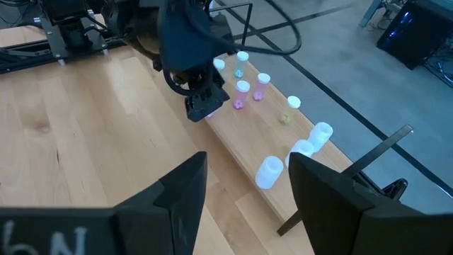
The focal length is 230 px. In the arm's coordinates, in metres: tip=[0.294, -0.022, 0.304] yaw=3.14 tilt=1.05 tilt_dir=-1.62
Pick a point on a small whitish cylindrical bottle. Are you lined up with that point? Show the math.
Small whitish cylindrical bottle: pixel (271, 168)
Going straight down, the gripper lands: below the picture
Gap right in the picture ≈ 0.077 m
Gap up in the picture ≈ 0.114 m
Picture right, in the arm's axes = (cos(yaw), sin(yaw)) = (cos(3.14), sin(3.14)) = (-1.000, 0.002)
Picture up, in the arm's axes = (-sin(yaw), cos(yaw)) = (-0.002, -1.000)
Move = gap right × picture right + gap up × picture up = 0.077 × (-1.000, 0.002) + 0.114 × (-0.002, -1.000) = (-0.077, -0.114) m
Target = tip + move = (0.294, -0.022) + (-0.077, -0.114) = (0.217, -0.136) m
Distance to move = √((-0.077)² + (-0.114)²) = 0.138 m
Lined up (within 0.02 m)? 0.138 ≥ 0.02, so no
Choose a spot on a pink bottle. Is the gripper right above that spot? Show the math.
Pink bottle: pixel (243, 86)
Going straight down, the gripper lands: below the picture
Gap right in the picture ≈ 0.042 m
Gap up in the picture ≈ 0.294 m
Picture right, in the arm's axes = (cos(yaw), sin(yaw)) = (cos(3.14), sin(3.14)) = (-1.000, 0.002)
Picture up, in the arm's axes = (-sin(yaw), cos(yaw)) = (-0.002, -1.000)
Move = gap right × picture right + gap up × picture up = 0.042 × (-1.000, 0.002) + 0.294 × (-0.002, -1.000) = (-0.043, -0.294) m
Target = tip + move = (0.294, -0.022) + (-0.043, -0.294) = (0.251, -0.316) m
Distance to move = √((-0.043)² + (-0.294)²) = 0.297 m
Lined up (within 0.02 m)? 0.297 ≥ 0.02, so no
